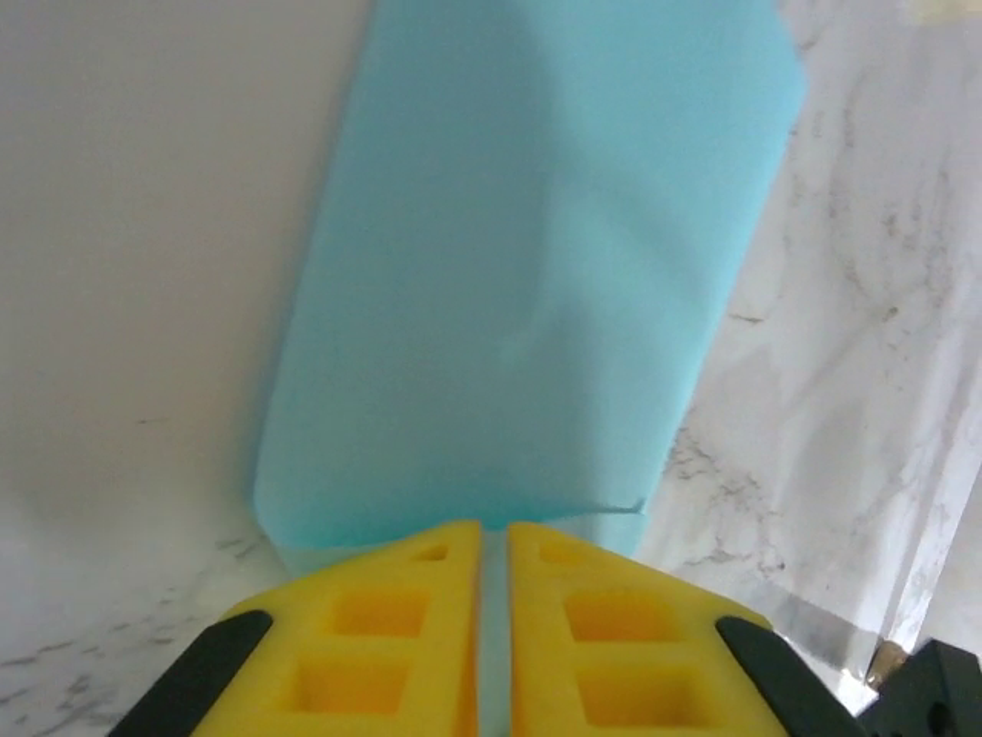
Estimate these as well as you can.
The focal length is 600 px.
Input: Across and up/down, how far is the teal paper at (554, 168) from where the TCP is pointing?
Output: Right by 0.009 metres; up by 0.053 metres
Input: How far does the arm still need to advance before the fingertips are even with the teal paper at (554, 168)?
Output: Approx. 0.029 metres
